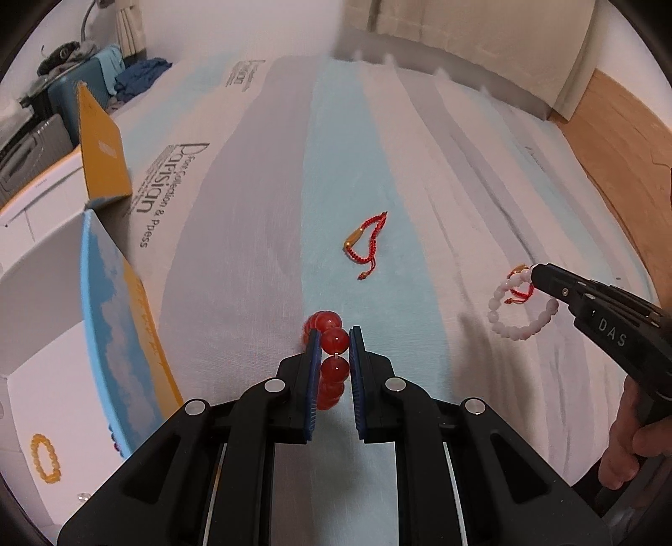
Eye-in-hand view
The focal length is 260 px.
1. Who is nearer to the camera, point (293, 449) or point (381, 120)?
point (293, 449)
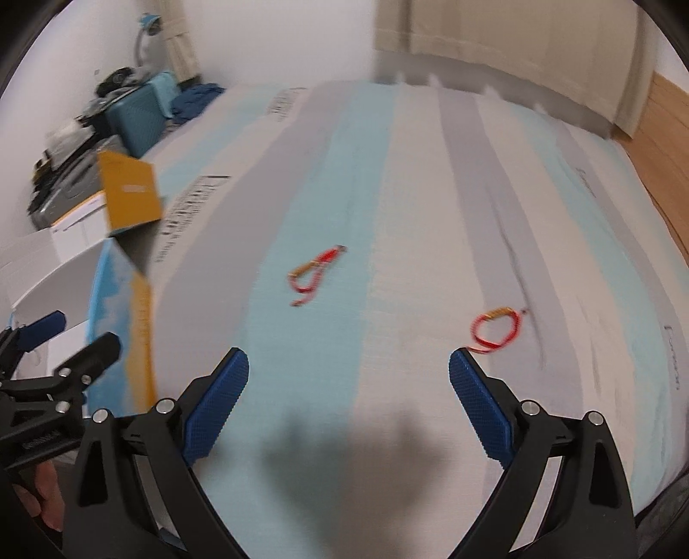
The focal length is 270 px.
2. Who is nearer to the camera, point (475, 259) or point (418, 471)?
point (418, 471)
